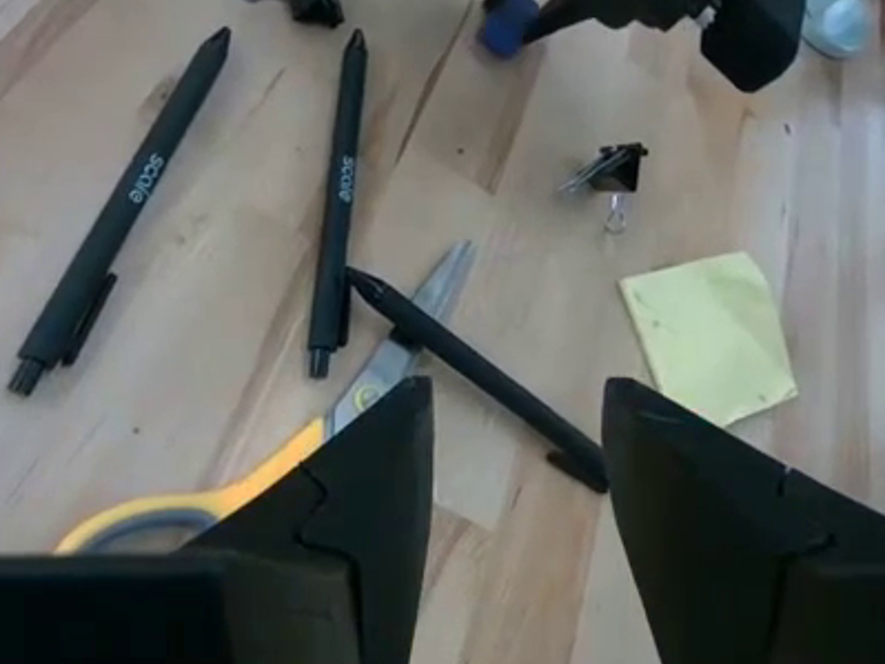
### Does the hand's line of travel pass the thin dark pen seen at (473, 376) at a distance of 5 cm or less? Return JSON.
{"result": false}

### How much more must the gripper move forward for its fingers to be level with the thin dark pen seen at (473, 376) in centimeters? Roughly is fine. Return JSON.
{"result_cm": 14}

